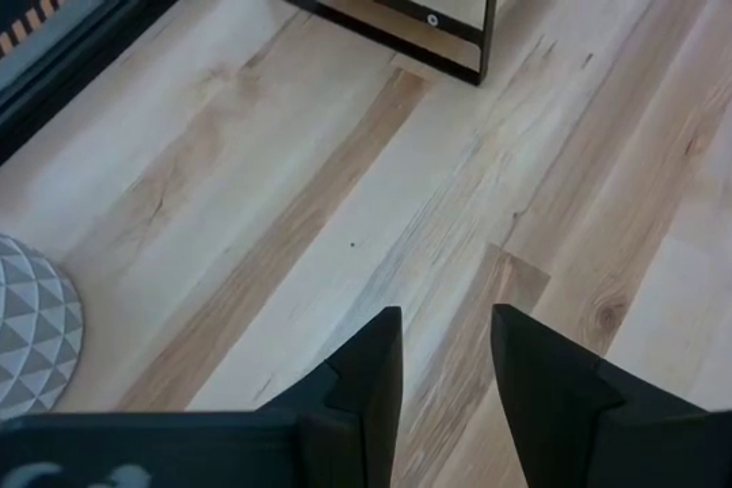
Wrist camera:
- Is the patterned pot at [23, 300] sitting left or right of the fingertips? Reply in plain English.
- Left, as far as I can tell.
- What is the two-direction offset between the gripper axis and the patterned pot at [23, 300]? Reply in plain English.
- The gripper should go 8.0in to the left and 1.7in down.
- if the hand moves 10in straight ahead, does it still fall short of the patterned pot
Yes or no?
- No
